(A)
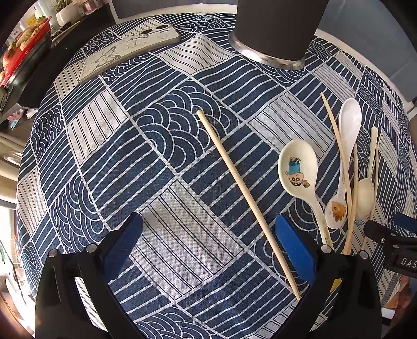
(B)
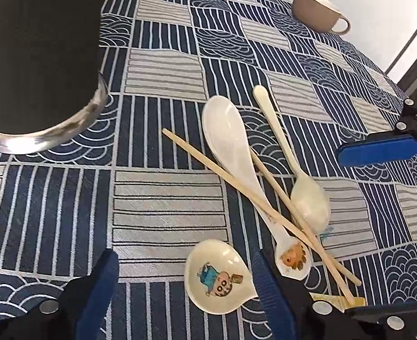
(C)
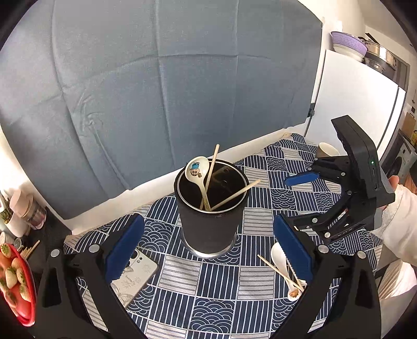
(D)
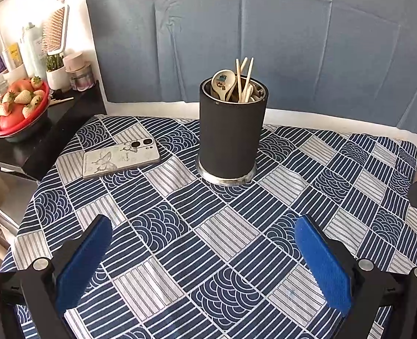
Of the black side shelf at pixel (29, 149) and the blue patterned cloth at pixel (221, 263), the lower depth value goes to the blue patterned cloth.
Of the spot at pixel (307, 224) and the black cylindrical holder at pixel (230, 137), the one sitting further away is the black cylindrical holder at pixel (230, 137).
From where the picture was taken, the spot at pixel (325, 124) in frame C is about 0.72 m away.
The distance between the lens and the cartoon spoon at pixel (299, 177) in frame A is 0.12 m.
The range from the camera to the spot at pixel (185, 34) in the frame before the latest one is 0.23 m.
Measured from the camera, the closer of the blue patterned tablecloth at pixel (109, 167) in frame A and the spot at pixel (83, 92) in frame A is the blue patterned tablecloth at pixel (109, 167) in frame A.
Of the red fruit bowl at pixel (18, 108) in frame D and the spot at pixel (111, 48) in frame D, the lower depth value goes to the red fruit bowl at pixel (18, 108) in frame D.
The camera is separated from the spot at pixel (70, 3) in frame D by 0.38 m.
